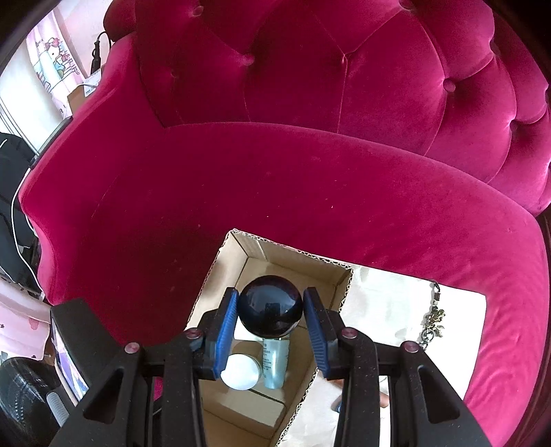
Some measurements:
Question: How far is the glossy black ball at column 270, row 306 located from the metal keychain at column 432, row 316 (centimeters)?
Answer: 21.6

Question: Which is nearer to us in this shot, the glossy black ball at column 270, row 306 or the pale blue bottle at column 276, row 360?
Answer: glossy black ball

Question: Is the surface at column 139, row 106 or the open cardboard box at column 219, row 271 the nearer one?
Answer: open cardboard box at column 219, row 271

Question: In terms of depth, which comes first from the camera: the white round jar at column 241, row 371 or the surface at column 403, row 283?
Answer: white round jar at column 241, row 371

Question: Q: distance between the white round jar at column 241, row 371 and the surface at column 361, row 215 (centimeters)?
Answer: 23.1

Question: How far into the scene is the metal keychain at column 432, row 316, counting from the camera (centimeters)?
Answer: 18.6

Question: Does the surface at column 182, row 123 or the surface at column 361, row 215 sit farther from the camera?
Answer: surface at column 182, row 123

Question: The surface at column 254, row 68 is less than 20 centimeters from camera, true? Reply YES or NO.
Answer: NO.

